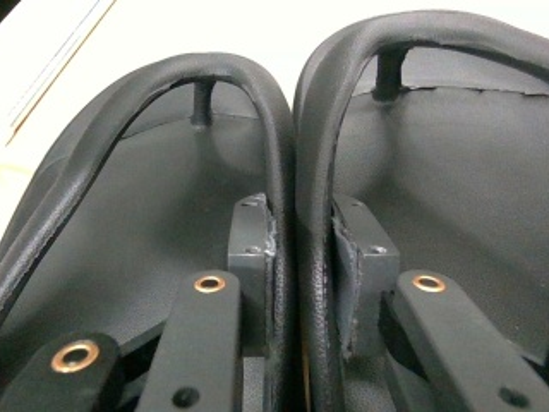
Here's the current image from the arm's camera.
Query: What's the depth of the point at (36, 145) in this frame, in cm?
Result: 26.1 centimetres
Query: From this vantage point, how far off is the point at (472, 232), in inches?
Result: 6.4 inches
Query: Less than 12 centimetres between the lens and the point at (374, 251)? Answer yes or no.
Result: yes
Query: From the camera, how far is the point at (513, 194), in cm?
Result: 17.1 centimetres
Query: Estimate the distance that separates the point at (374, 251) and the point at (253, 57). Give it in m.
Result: 0.195 metres
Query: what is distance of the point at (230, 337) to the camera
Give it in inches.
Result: 2.4 inches
